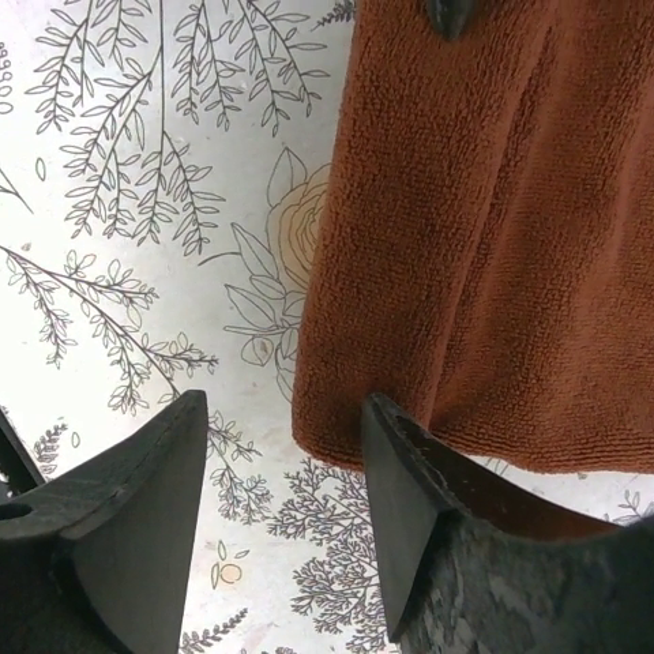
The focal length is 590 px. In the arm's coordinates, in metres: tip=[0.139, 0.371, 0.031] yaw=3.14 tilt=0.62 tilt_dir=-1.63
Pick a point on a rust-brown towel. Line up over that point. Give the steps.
Rust-brown towel: at (583, 286)
Where the gripper would land: (279, 367)
Gap right in the picture ≈ 0.077 m
Gap up in the picture ≈ 0.028 m
Picture right, in the arm's axes = (cos(yaw), sin(yaw)) = (cos(3.14), sin(3.14)) = (-1.000, 0.002)
Picture up, in the arm's axes = (-sin(yaw), cos(yaw)) = (-0.002, -1.000)
Move = gap right × picture right + gap up × picture up = 0.077 × (-1.000, 0.002) + 0.028 × (-0.002, -1.000) = (-0.077, -0.028) m
Goal = tip + move = (0.139, 0.371) + (-0.077, -0.028) = (0.062, 0.343) m
Distance to move = √((-0.077)² + (-0.028)²) = 0.082 m
Lined up to begin with (within 0.02 m)? 0.082 ≥ 0.02, so no
